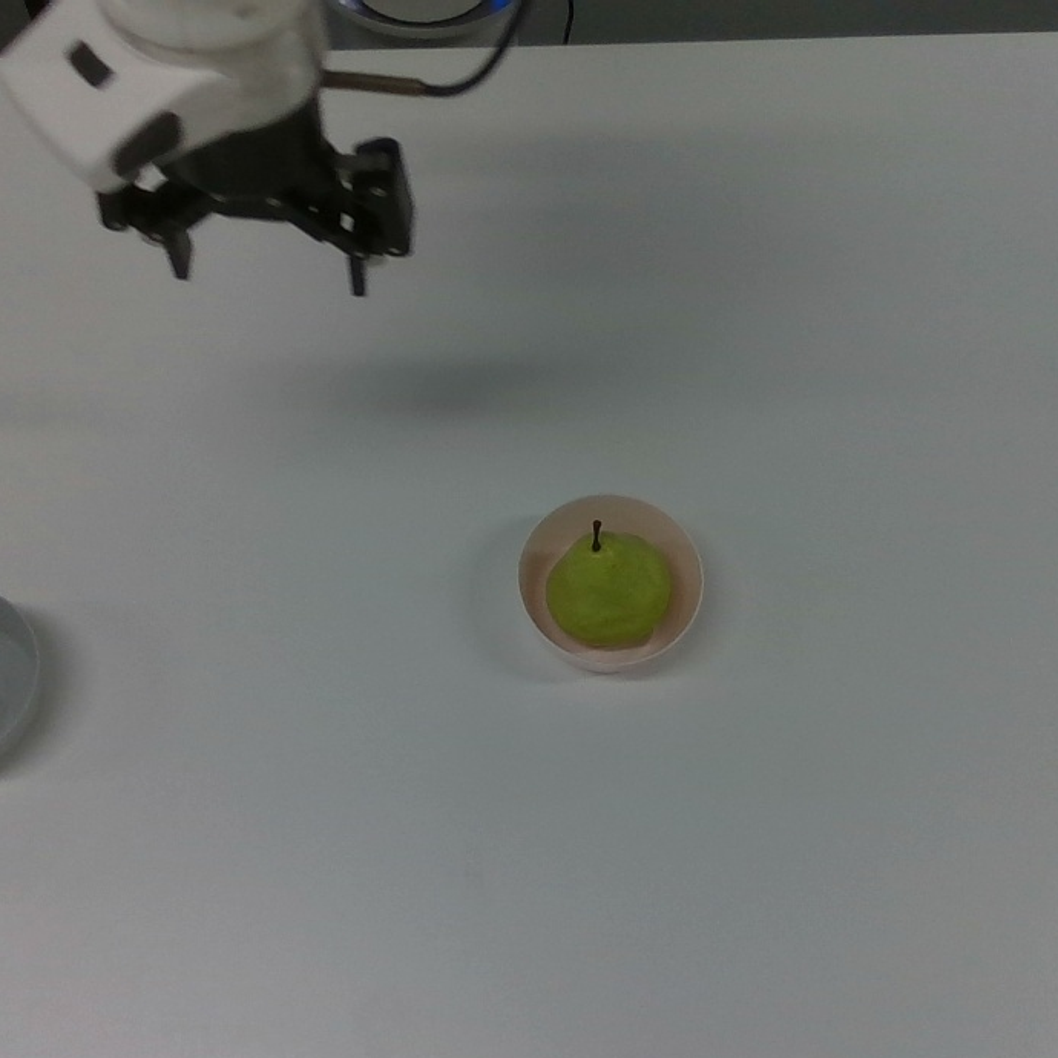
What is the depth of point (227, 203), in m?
0.642
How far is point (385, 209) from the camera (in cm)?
65.0
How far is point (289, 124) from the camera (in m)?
0.580
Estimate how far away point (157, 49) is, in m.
0.516
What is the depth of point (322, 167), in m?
0.632
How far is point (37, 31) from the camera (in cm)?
53.3
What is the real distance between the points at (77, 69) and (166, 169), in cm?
10.9
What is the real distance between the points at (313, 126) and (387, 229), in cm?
7.5
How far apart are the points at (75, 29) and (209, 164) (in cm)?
7.8
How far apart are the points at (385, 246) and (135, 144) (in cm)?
16.7
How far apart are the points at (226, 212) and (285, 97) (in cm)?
12.1
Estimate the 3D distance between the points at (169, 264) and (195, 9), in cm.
23.3
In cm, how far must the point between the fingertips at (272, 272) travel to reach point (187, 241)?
4.6
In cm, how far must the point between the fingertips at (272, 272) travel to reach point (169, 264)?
5.3
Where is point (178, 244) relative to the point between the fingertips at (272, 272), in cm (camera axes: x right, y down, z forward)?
-4.1, -0.7, -3.3
